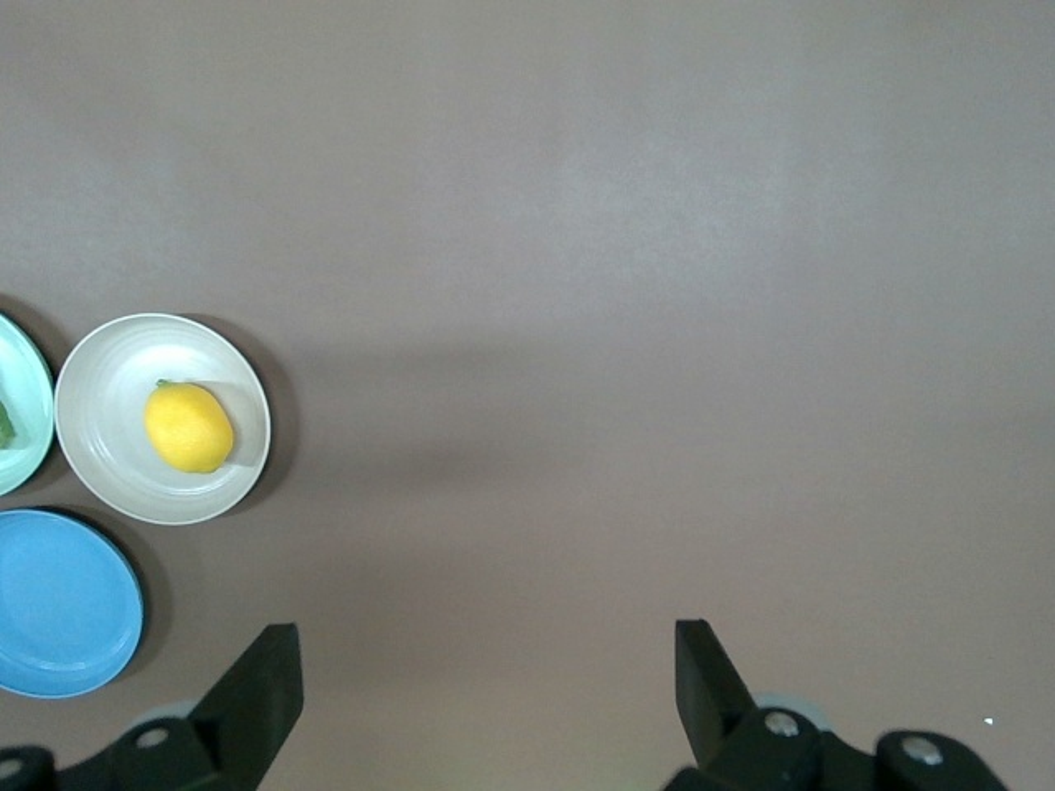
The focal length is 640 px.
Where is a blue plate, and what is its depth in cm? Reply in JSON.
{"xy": [71, 600], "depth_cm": 62.7}
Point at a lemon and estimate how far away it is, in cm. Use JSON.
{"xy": [185, 419], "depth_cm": 53.9}
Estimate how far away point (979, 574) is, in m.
0.613
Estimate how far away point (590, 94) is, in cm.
53.8
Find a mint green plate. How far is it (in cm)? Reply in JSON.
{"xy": [27, 394], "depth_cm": 58.1}
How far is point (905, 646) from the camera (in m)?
0.629
